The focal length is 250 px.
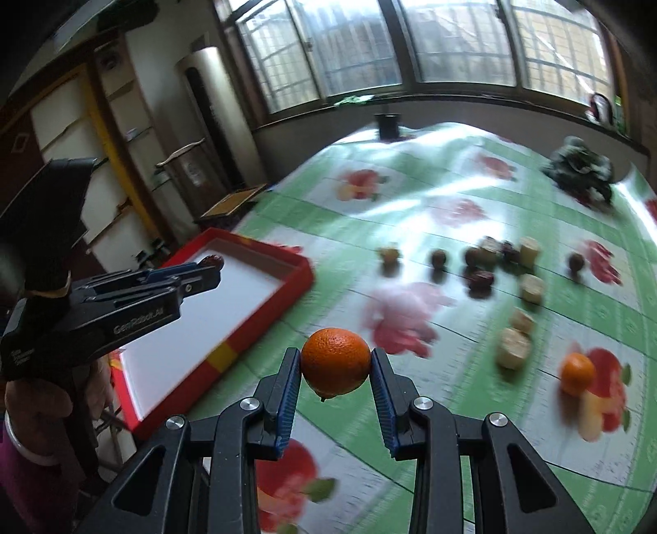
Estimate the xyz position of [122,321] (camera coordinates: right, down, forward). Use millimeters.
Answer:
(-102, 14, 93)

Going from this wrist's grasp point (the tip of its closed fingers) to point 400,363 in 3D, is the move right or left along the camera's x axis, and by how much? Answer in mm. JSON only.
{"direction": "right", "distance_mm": 55}

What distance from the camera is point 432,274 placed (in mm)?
251

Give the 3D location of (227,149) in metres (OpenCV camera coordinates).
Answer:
(-0.774, -1.066, 1.573)

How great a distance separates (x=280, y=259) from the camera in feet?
1.040

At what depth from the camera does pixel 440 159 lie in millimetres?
408

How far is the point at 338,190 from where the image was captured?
415 millimetres

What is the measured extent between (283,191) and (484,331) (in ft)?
1.359

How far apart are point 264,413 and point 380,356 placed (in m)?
0.056

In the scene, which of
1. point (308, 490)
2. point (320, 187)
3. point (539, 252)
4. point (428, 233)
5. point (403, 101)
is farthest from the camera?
point (403, 101)

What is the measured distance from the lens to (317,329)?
0.240 metres

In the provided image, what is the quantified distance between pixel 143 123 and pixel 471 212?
7.065ft

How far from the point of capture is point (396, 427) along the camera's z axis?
0.070m

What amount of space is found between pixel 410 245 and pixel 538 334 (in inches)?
7.13

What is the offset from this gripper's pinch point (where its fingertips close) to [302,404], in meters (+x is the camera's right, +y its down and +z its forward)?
(-0.023, 0.053, 0.058)

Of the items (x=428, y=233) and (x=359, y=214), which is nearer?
(x=428, y=233)

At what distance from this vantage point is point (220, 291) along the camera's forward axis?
0.314 m

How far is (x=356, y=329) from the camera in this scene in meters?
0.227

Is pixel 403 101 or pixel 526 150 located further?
pixel 403 101

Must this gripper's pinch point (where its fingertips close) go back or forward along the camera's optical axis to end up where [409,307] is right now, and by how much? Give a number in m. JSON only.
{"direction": "forward", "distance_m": 0.099}

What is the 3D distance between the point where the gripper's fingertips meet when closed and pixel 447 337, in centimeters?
11.8

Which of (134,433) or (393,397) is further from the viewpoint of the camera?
(134,433)

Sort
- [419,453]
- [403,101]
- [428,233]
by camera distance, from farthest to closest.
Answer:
1. [403,101]
2. [428,233]
3. [419,453]

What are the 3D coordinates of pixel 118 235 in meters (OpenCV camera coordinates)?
(-1.663, -0.440, 1.429)

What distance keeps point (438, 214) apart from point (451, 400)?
0.853ft

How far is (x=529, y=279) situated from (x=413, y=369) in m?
0.146

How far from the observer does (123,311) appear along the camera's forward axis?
0.094 metres
